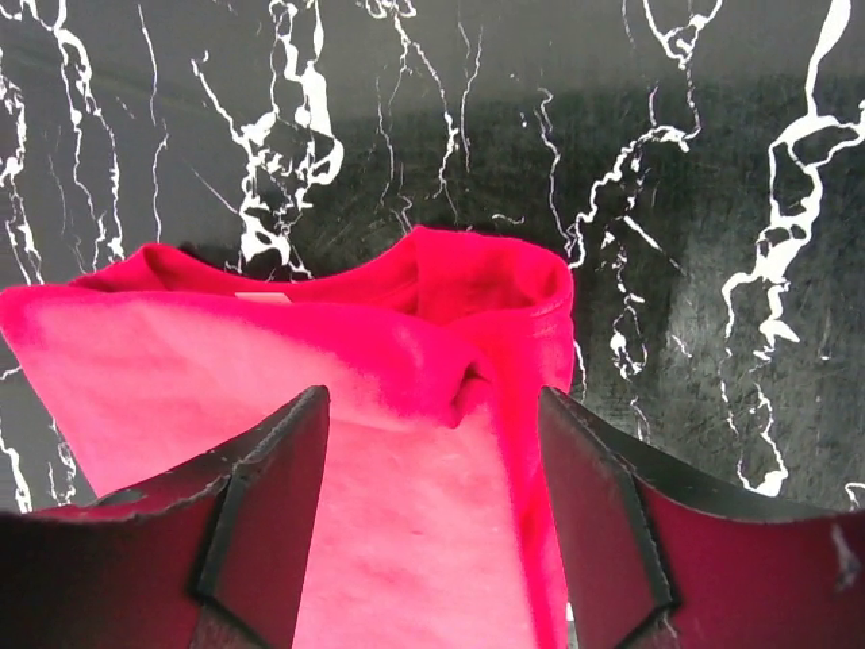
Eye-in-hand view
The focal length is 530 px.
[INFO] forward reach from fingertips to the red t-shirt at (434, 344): 3.3 cm
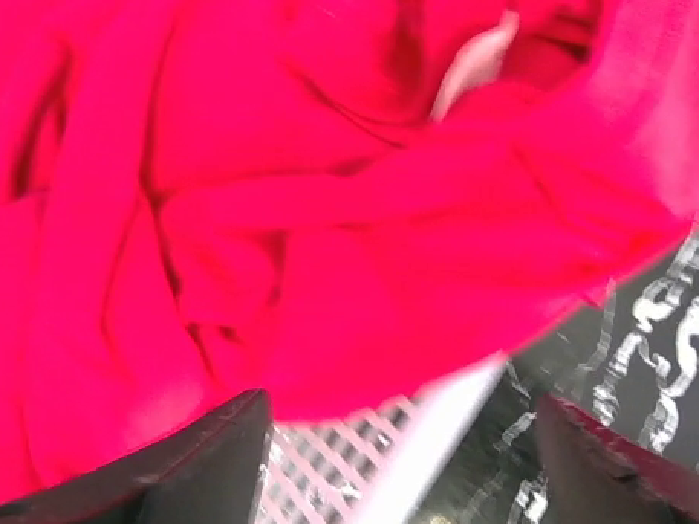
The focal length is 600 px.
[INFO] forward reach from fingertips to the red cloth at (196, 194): 7.9 cm
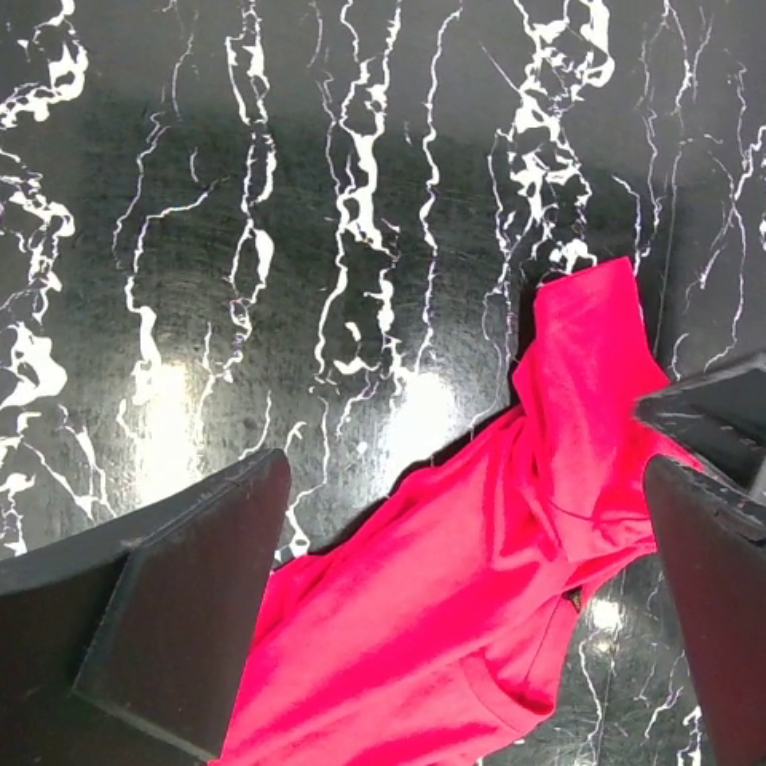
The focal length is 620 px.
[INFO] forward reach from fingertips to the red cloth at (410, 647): 3.2 cm
